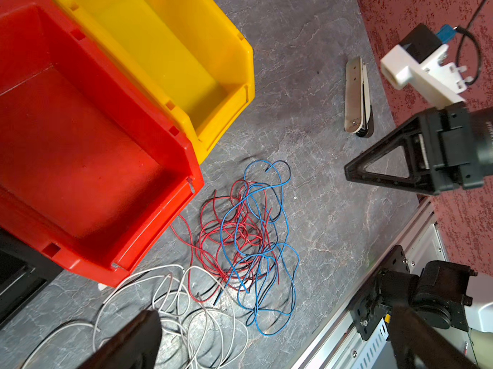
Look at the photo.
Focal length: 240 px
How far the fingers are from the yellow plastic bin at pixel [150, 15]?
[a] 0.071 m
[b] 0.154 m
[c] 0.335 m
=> [c] 0.335 m
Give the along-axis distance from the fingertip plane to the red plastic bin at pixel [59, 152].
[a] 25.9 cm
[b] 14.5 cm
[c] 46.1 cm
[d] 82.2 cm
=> [b] 14.5 cm
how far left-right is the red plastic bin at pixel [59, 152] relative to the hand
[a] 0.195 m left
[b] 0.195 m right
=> [a] 0.195 m left
